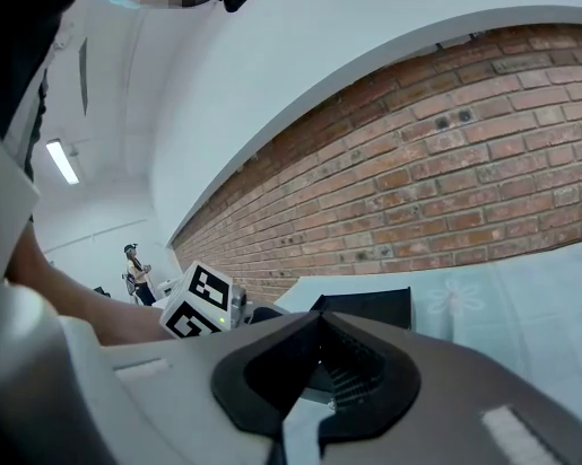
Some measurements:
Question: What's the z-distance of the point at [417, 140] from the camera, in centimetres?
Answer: Estimated at 36.8 centimetres.

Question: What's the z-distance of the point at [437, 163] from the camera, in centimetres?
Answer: Estimated at 34.8 centimetres.

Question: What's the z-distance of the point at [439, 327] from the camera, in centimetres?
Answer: Estimated at 24.3 centimetres.

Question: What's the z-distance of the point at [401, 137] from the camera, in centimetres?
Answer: Estimated at 39.5 centimetres.

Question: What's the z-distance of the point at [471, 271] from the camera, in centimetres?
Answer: Estimated at 31.8 centimetres.

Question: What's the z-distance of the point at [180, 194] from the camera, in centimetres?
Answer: Estimated at 152.9 centimetres.

